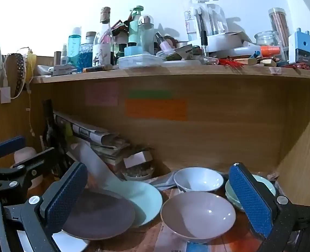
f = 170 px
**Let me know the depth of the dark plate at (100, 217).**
Around 13.3 inches.

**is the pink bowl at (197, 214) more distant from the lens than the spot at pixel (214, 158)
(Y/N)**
N.

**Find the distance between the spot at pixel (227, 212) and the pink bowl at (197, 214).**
Around 3.0 inches.

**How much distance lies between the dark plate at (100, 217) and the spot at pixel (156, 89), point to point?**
Around 15.5 inches.

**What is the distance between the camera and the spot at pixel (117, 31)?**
Around 17.4 inches.

